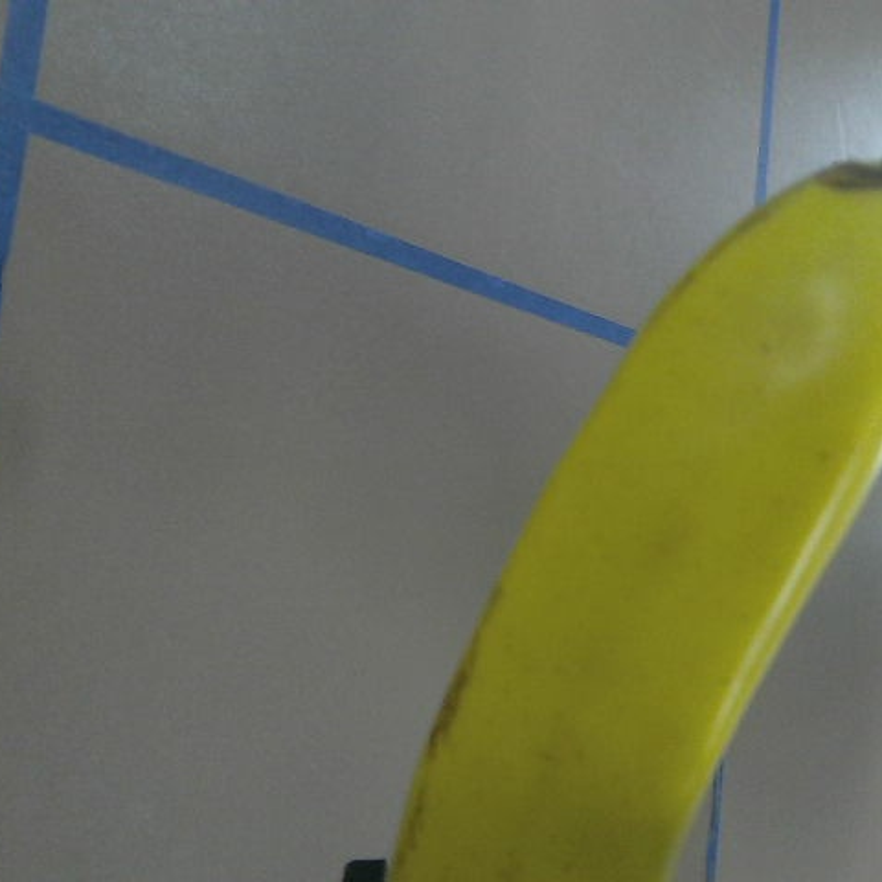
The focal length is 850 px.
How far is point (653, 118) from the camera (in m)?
0.438
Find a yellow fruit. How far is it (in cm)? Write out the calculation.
Position in the image: (706, 495)
Endpoints: (556, 472), (802, 600)
Span in pixels = √((802 - 556)² + (600 - 472)²) = 277 px
Actual span ≈ 3.4 cm
Distance from the camera = focal length × actual span / span in pixels = 850 × 3.4 / 277 = 10.4 cm
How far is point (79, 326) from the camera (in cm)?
25.5
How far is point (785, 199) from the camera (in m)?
0.124
